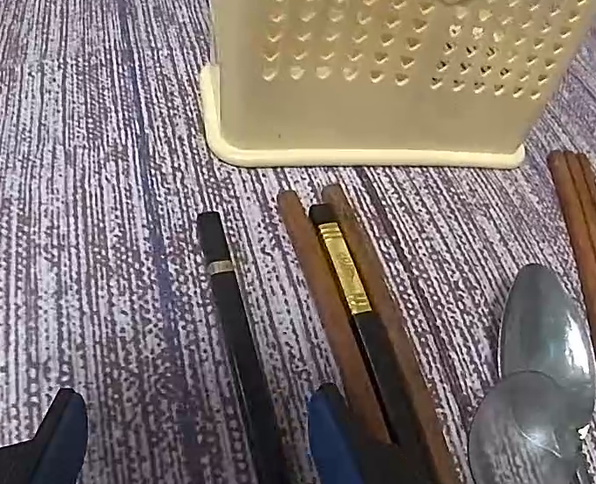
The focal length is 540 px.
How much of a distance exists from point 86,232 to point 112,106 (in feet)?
0.207

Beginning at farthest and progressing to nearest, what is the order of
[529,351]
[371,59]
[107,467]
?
1. [371,59]
2. [529,351]
3. [107,467]

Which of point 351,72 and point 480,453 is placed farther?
point 351,72

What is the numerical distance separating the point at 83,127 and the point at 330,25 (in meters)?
0.099

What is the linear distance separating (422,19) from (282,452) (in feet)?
0.420

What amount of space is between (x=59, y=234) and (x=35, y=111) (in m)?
0.065

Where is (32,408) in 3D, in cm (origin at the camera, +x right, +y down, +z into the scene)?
(-6.7, 4.3, 12.1)

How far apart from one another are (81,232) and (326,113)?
0.089 metres

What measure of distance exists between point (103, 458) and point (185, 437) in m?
0.021

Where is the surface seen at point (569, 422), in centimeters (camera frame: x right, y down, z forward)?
(7.9, 4.9, 13.4)

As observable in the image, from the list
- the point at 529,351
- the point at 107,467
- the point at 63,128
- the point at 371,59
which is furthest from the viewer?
the point at 63,128

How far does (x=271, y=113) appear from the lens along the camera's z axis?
0.173 metres

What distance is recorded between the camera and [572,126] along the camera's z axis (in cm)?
24.4

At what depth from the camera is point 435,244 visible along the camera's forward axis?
0.179 m

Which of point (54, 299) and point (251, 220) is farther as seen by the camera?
point (251, 220)

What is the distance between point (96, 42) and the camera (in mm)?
218

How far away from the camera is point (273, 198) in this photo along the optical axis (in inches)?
7.07

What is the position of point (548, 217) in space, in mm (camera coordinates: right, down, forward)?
(101, -10, 200)

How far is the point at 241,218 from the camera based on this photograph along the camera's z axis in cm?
17.2

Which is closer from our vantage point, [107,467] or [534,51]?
[107,467]

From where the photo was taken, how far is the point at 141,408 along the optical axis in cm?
12.8

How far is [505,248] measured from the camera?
185mm

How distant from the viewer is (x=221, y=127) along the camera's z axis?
18.7cm
